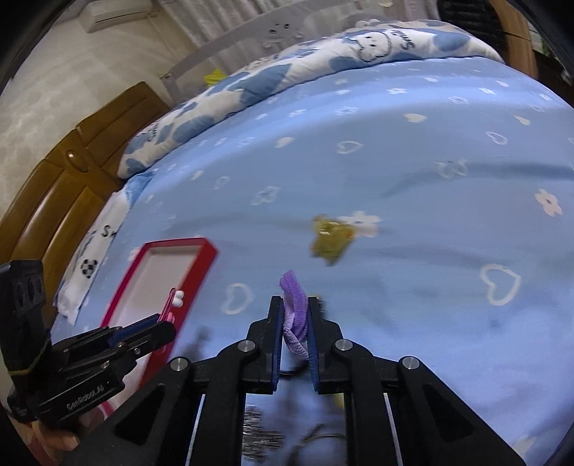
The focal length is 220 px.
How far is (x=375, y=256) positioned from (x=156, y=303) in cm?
30.1

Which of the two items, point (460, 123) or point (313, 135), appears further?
point (313, 135)

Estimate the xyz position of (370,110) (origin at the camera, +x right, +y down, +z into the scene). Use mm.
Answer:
(152, -261, 346)

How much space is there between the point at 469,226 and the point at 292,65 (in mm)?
829

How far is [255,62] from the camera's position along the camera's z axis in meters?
0.888

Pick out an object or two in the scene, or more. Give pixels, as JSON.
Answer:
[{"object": "purple bow hair tie", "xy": [295, 305]}, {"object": "silver chain", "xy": [258, 434]}]

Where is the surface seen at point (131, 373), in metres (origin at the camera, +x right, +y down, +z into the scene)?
(-0.221, 0.178, 0.208)

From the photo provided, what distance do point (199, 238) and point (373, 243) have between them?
8.49 inches

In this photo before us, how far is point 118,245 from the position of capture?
52.5 cm

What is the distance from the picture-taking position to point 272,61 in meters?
0.754

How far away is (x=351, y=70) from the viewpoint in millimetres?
592

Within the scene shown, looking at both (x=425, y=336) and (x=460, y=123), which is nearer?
(x=425, y=336)

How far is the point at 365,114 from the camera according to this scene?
13.50 inches

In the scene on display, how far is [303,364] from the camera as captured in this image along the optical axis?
153 mm

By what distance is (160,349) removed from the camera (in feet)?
0.643

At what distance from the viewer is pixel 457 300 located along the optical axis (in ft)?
0.422

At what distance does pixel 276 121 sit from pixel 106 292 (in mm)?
605
